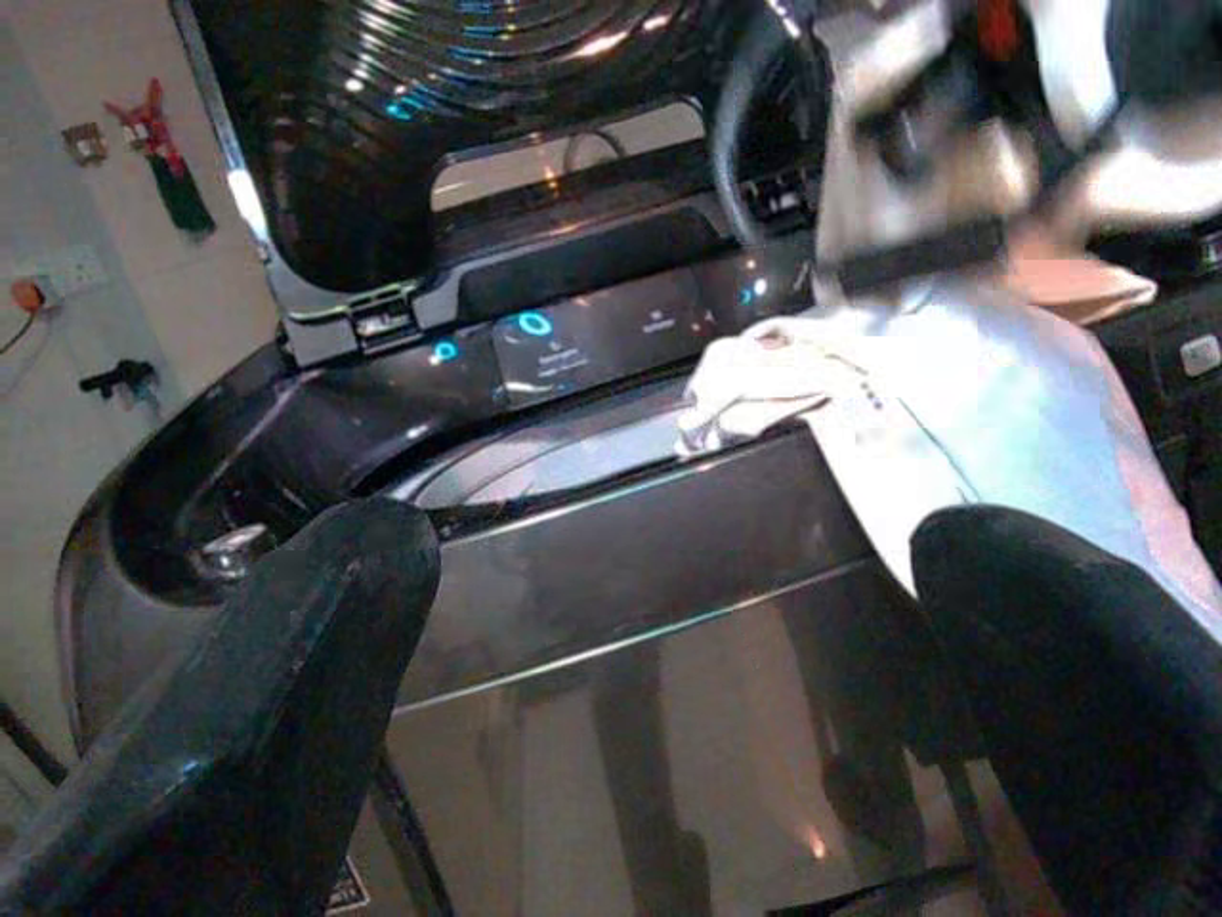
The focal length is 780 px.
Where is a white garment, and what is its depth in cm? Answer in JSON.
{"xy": [969, 396], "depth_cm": 25.9}
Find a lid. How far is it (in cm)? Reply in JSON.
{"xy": [346, 104], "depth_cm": 56.6}
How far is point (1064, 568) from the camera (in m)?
0.074
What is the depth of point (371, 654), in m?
0.079
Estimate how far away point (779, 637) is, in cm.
28.7
